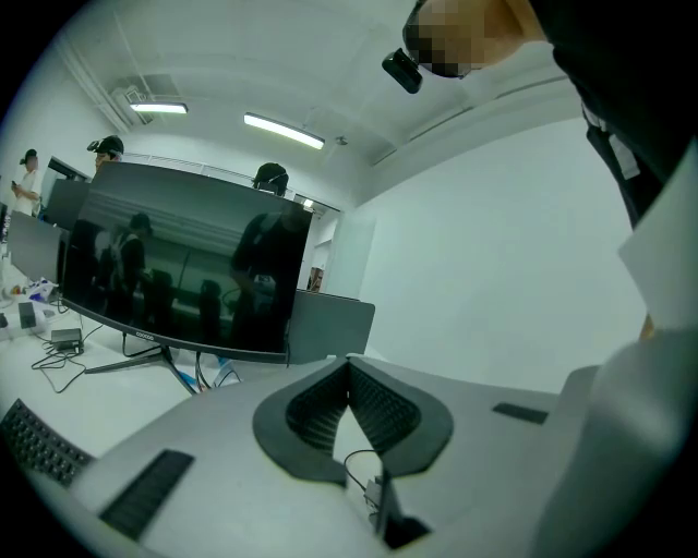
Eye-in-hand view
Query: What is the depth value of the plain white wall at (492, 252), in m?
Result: 0.927 m.
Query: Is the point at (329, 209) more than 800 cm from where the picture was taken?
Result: No.
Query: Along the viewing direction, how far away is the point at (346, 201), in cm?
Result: 301.2 cm.
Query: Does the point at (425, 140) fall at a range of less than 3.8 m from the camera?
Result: Yes.
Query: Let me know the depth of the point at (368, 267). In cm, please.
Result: 225.1 cm.
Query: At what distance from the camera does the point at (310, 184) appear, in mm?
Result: 2696 mm.
